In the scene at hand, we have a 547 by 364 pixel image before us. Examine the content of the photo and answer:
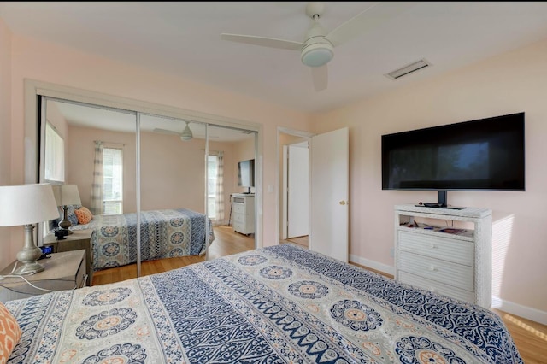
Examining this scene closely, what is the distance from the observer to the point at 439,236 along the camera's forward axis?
2.08 metres

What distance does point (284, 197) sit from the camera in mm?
4656

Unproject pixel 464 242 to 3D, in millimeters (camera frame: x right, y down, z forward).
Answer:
(1582, 499, 1945)

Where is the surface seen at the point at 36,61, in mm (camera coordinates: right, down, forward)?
(-1892, -965, 1874)

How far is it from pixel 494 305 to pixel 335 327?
2136 mm

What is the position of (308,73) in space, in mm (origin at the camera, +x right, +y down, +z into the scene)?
(349, -1098, 2367)

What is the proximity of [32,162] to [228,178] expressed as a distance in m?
1.77

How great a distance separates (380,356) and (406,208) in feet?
5.97

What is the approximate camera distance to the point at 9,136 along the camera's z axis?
1.75 m

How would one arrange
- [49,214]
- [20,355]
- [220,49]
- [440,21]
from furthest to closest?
1. [220,49]
2. [49,214]
3. [20,355]
4. [440,21]

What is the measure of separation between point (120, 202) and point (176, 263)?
0.92 m

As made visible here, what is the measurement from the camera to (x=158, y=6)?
280mm

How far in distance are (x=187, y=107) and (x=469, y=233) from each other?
3.02 meters

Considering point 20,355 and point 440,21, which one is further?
point 20,355

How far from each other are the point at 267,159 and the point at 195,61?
149 centimetres

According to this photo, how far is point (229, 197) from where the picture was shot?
3.07m

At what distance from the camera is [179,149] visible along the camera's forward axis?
2.70 m

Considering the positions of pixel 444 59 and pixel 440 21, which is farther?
pixel 444 59

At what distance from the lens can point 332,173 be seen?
3363 millimetres

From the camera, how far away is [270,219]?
3.29m

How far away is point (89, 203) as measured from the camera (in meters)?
2.20

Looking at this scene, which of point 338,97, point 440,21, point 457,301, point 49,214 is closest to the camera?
point 440,21

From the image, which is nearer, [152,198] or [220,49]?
[220,49]
